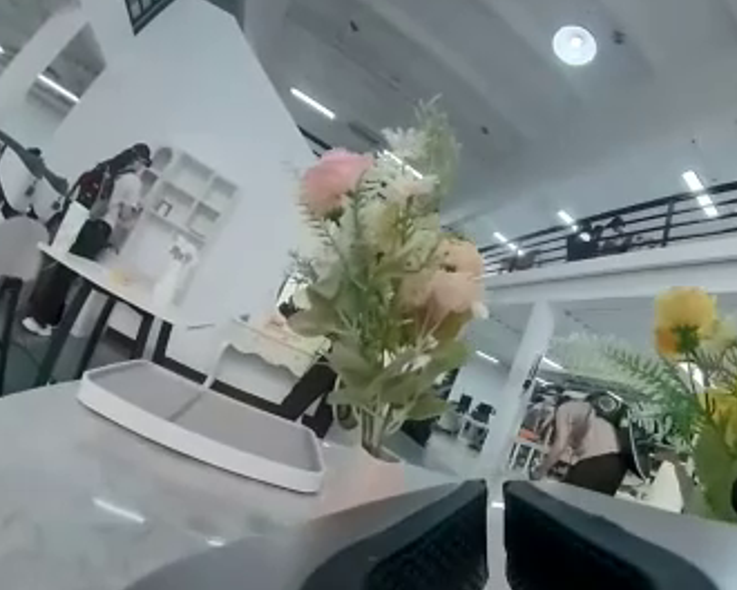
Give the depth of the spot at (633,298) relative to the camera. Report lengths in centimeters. About 243.2 cm.
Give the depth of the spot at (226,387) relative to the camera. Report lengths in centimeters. About 324.8 cm.
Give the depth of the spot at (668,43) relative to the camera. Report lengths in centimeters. About 230.1 cm.
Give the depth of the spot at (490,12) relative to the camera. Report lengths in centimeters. About 347.4 cm.
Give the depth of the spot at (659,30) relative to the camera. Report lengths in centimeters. About 227.7 cm.
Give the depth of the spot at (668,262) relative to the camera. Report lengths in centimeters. About 208.0 cm.
